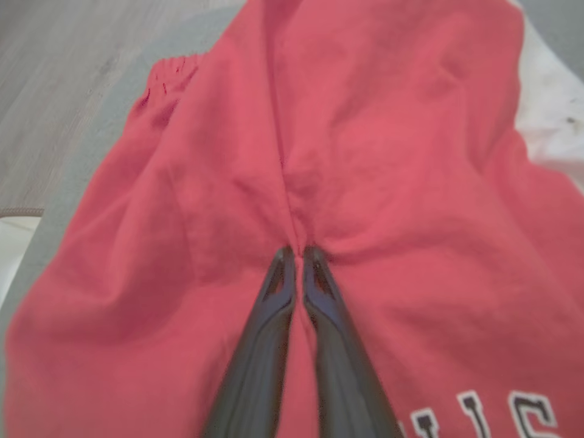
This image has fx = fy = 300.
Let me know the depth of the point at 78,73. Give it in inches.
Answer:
30.8 inches.
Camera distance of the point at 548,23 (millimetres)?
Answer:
141 millimetres.
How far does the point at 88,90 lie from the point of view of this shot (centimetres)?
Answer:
74.9 centimetres.
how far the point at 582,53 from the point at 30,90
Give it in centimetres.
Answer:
109.2 centimetres.
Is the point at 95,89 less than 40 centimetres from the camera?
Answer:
No.
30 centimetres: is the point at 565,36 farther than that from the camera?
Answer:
No.
